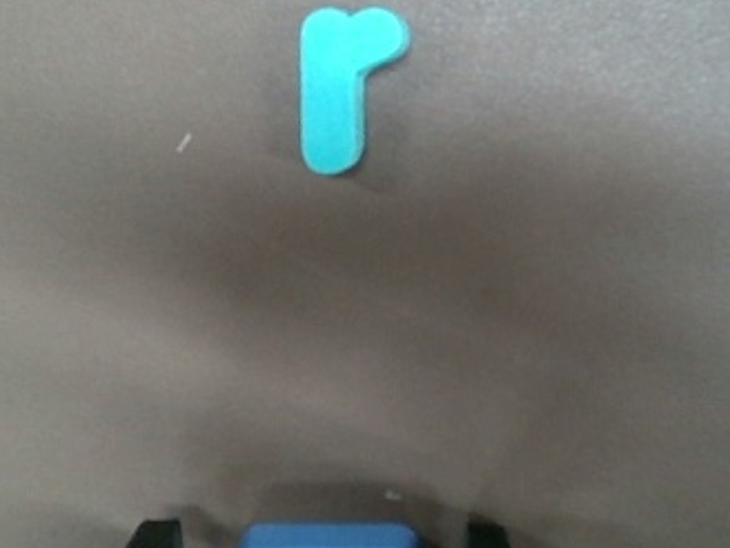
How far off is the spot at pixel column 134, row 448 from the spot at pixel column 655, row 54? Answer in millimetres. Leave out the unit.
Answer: 114
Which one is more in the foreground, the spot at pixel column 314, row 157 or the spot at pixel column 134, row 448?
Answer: spot at pixel column 314, row 157
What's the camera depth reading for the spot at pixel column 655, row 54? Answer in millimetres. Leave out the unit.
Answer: 133
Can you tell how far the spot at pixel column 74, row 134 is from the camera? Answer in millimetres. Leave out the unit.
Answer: 150
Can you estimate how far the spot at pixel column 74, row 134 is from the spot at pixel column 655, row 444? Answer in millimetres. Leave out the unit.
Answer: 114
